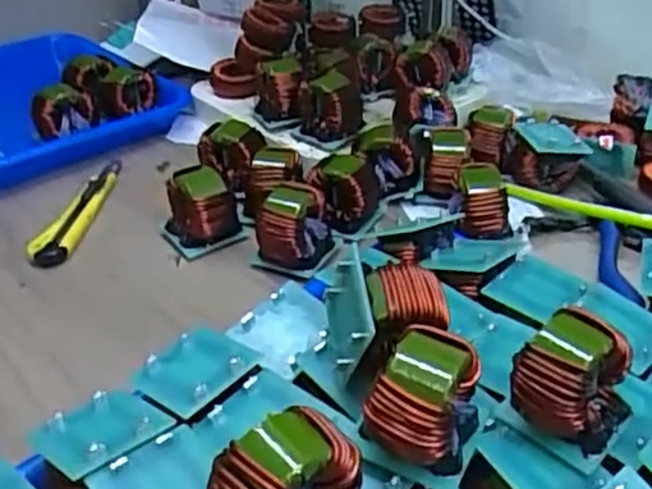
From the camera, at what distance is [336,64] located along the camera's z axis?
0.61 m

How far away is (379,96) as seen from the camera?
654 millimetres

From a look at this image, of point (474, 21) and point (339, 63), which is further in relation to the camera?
point (474, 21)

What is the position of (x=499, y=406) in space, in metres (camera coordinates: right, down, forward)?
(0.075, 0.070, 0.327)

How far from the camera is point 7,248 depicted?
537mm

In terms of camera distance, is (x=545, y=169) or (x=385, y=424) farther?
(x=545, y=169)

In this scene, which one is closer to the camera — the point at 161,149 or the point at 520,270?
the point at 520,270

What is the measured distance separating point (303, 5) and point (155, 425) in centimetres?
47.9

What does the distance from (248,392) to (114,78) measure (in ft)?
1.37

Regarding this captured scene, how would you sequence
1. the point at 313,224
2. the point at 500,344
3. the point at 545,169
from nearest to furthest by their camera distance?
the point at 500,344 → the point at 313,224 → the point at 545,169

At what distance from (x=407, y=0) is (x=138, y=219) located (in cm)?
41.9

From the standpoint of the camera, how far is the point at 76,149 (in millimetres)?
638

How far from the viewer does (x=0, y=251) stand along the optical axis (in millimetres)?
536

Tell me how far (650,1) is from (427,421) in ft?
1.78

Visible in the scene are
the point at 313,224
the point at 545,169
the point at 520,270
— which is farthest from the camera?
the point at 545,169

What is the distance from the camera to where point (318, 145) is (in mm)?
589

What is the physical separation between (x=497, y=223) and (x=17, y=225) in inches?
13.50

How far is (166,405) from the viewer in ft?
1.12

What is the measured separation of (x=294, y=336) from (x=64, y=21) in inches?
31.35

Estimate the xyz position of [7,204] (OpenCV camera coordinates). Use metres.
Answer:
(-0.240, -0.031, 0.590)

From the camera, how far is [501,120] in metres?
0.58

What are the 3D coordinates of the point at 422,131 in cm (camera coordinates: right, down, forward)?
(7.4, -8.7, 57.2)

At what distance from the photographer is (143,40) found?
71.9cm
